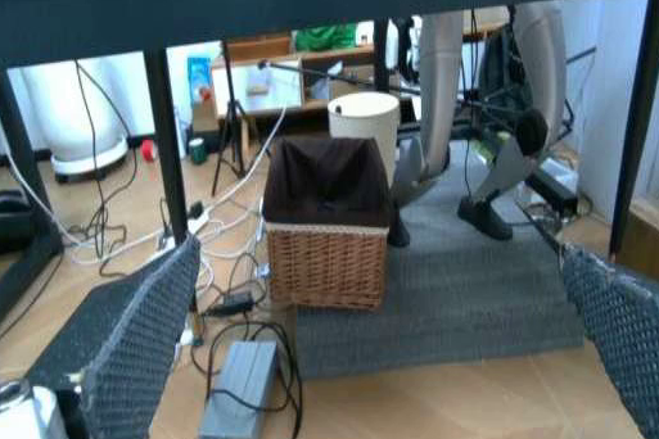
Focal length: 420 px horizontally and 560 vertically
The grey power brick @ (230, 422) and the wicker basket @ (325, 265) sit about 0.361 metres from each other.
Taking its longest dimension, the wicker basket measures about 0.293 metres.
The wicker basket lies at roughly 1.047 metres from the camera.
